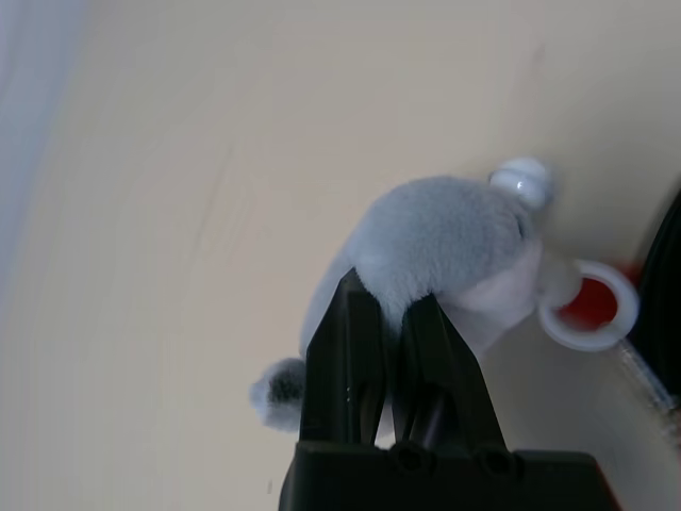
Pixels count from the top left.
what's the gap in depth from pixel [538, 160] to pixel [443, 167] 1.2 in
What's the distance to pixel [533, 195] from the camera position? 7.1 in
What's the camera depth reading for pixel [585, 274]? 6.4 in
